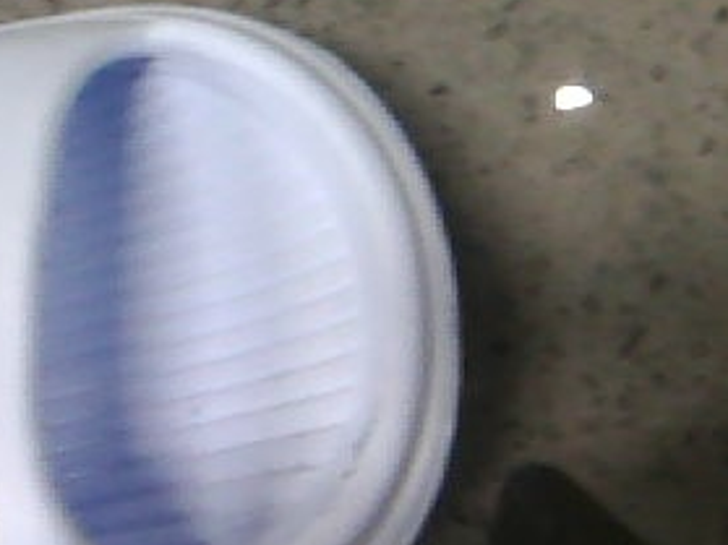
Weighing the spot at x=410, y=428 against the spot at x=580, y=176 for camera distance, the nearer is the spot at x=410, y=428.
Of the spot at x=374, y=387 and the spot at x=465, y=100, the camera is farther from the spot at x=465, y=100.
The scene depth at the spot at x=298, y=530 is 15.3 cm.
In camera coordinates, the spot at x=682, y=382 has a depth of 17.1 cm.
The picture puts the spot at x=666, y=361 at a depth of 17.2 cm.
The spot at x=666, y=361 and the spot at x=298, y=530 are 5.4 cm apart.
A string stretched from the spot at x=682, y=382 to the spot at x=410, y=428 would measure 4.0 cm.
